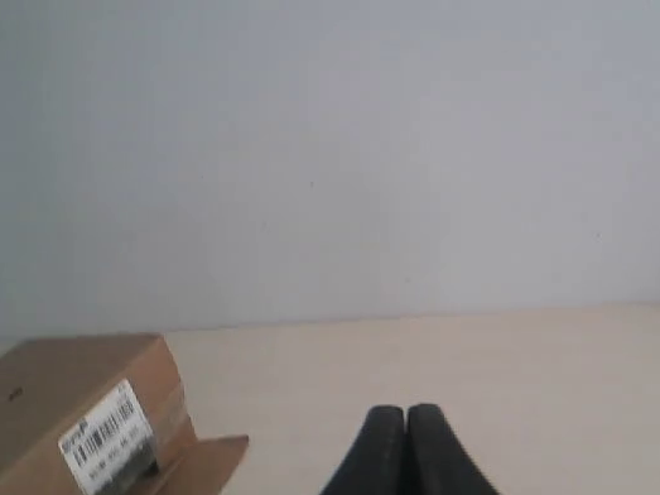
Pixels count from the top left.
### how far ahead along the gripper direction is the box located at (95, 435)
~10.1 inches

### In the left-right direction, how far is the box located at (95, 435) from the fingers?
7.9 inches left

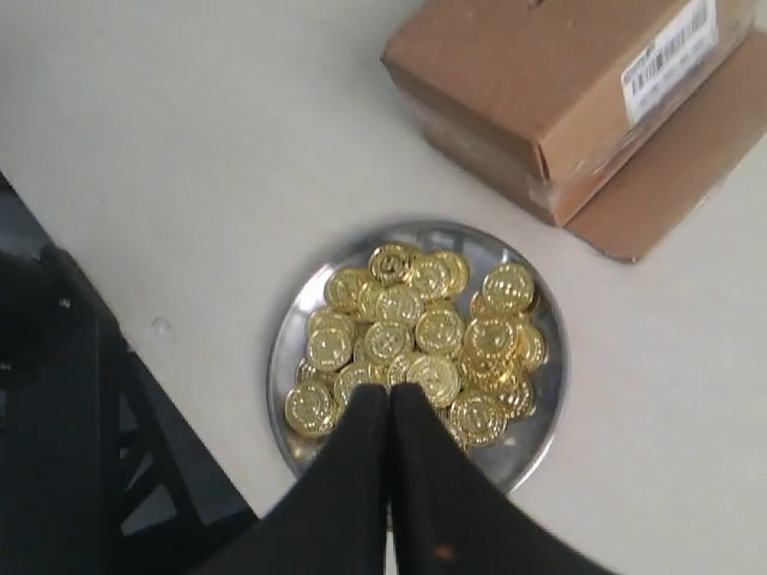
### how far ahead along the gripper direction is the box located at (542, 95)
~9.0 inches

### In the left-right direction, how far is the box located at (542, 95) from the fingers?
3.5 inches right

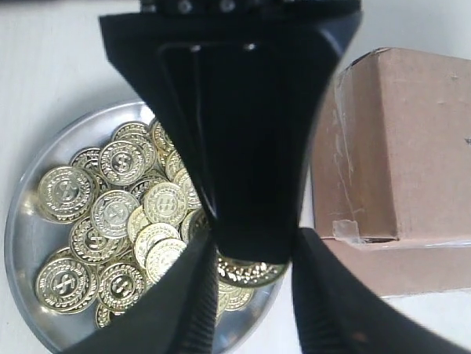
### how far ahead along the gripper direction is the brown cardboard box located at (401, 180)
~5.3 inches

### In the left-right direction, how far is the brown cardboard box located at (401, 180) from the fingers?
4.0 inches right

